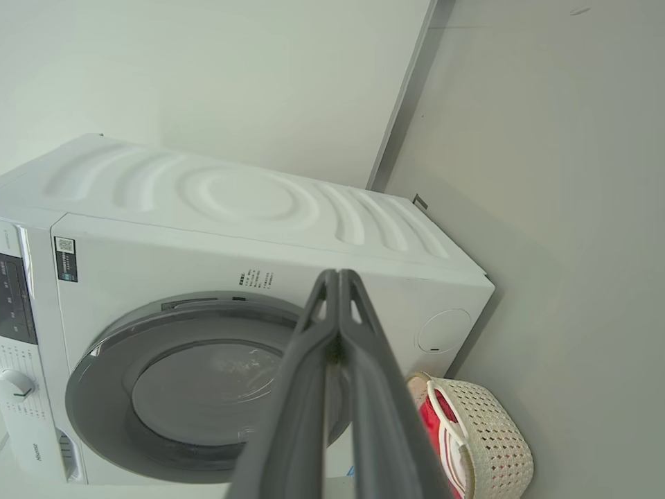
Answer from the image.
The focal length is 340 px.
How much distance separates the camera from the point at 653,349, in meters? About 0.361 meters
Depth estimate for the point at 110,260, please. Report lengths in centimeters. About 41.8 centimeters
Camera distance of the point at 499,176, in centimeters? About 67.1 centimeters
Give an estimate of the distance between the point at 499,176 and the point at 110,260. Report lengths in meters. About 0.665 meters
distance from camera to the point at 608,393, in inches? About 15.4 inches
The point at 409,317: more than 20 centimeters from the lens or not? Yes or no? Yes
